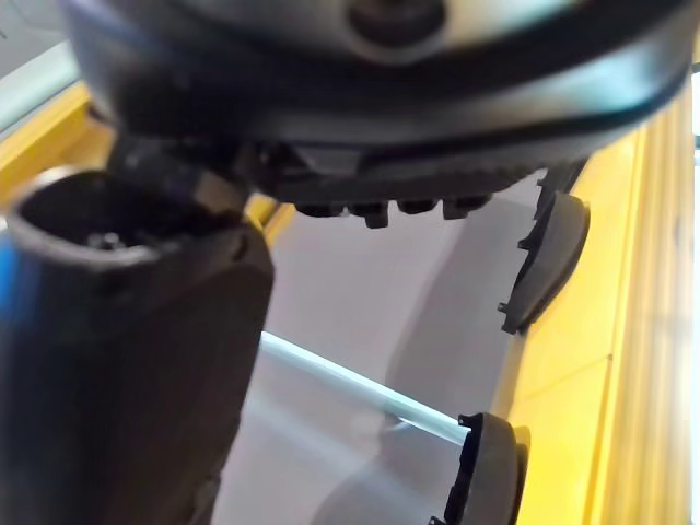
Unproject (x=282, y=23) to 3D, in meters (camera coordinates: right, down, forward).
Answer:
(-0.010, -0.032, 0.043)

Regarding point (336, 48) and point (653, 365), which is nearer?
point (336, 48)

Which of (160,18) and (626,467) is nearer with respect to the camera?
(160,18)

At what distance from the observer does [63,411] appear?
47 mm

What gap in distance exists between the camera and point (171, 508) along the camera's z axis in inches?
2.69

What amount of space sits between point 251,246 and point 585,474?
227 mm

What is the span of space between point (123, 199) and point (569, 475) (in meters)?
0.27

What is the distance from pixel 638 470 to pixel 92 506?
0.22 metres

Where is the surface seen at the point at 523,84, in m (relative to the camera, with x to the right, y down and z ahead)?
(0.023, -0.026, 0.046)

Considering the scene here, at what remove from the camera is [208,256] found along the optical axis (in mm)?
58

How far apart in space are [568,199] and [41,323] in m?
0.42

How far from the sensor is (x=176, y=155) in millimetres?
56

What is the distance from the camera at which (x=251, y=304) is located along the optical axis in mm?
70

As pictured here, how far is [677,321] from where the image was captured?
19.1cm

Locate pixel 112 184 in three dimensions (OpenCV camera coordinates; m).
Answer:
(-0.041, -0.014, 0.055)

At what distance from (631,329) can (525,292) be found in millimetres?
235

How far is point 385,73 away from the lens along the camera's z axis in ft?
0.15

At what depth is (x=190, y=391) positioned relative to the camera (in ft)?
0.20

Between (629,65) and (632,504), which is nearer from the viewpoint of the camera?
(629,65)

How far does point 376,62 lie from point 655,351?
23.0 cm

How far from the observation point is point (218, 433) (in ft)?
0.24
